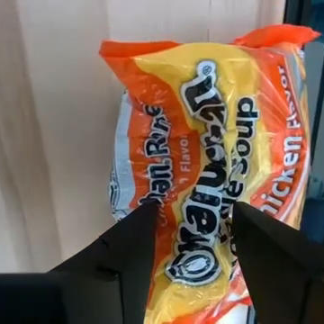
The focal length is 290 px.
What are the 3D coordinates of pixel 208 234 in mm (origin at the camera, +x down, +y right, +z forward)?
(24, 15, 96)

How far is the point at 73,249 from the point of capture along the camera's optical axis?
0.397ft

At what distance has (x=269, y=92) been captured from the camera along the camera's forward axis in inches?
3.88

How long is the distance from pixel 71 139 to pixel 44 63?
0.027m

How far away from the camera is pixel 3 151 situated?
95 mm

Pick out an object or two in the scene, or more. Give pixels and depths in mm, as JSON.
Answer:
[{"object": "orange packet", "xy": [209, 153], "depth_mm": 94}]

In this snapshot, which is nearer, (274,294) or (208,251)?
(274,294)

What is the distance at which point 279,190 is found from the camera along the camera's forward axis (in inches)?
4.16

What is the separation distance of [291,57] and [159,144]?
0.193 ft

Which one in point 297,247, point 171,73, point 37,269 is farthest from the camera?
point 37,269

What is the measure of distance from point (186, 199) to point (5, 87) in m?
0.067

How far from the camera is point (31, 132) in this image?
9.8cm

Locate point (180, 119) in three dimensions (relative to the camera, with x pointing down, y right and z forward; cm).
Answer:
(-1.4, 0.6, 9.5)

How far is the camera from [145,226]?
0.276ft

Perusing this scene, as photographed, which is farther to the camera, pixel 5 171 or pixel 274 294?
pixel 5 171

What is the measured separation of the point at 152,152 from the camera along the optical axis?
0.098 meters

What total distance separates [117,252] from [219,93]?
0.185 feet

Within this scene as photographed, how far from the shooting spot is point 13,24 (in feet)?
0.284
